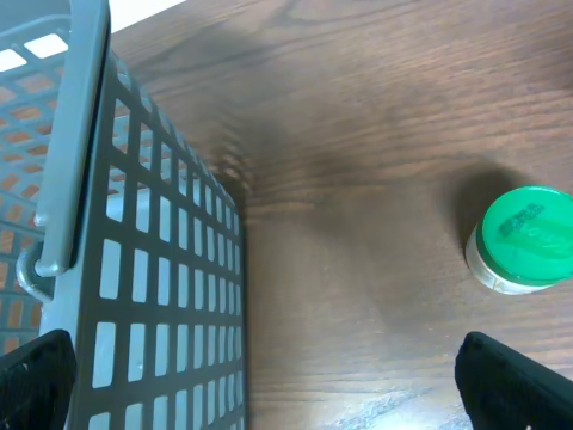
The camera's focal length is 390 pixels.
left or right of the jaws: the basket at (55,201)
Left.
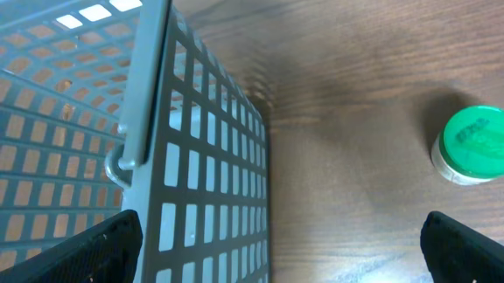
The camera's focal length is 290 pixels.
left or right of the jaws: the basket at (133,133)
Left.
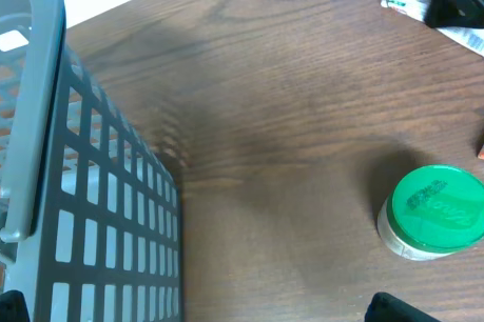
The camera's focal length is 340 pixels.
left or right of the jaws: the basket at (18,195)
Left.
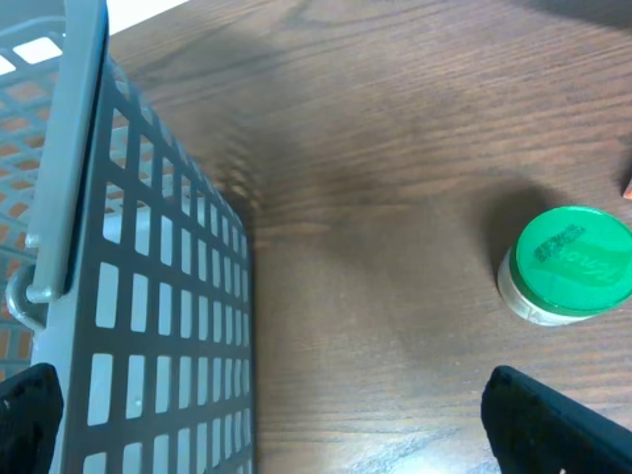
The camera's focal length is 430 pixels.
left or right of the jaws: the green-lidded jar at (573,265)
Right.
